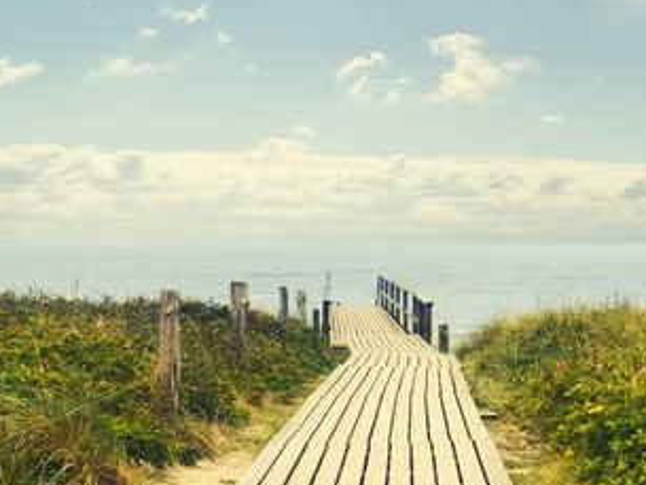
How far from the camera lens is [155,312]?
51.1ft

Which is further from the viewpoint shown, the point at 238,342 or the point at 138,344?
the point at 238,342

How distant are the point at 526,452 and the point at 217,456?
317cm

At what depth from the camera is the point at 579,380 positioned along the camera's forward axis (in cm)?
927

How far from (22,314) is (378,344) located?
1164 cm

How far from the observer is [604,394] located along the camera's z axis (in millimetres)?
8039

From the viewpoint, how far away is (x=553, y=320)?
16.1 m

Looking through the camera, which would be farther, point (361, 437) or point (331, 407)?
point (331, 407)

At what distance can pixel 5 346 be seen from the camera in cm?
868

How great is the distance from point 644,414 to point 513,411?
12.3 ft

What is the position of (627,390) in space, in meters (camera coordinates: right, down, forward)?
(2.93, 1.43, 7.60)

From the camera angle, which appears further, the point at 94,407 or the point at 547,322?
the point at 547,322

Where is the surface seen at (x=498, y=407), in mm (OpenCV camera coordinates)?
(2401, 2263, 10979)

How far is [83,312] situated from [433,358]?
23.0 feet

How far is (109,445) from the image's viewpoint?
268 inches

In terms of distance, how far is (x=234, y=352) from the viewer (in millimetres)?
12408

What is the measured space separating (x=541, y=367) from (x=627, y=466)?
5.87 m

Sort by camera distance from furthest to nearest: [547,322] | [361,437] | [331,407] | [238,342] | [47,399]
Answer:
[547,322], [238,342], [331,407], [361,437], [47,399]

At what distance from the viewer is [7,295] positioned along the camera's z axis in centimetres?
1672

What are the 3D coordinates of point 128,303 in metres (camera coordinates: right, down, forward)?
(-3.84, 1.24, 16.88)

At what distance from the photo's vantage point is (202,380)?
392 inches

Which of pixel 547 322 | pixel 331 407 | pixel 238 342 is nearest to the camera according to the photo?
pixel 331 407

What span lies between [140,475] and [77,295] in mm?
10904
